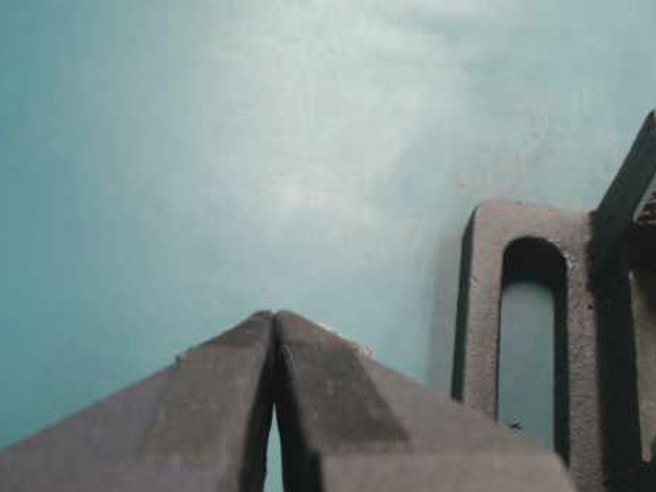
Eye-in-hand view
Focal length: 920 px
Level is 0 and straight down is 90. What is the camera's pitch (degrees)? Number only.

50

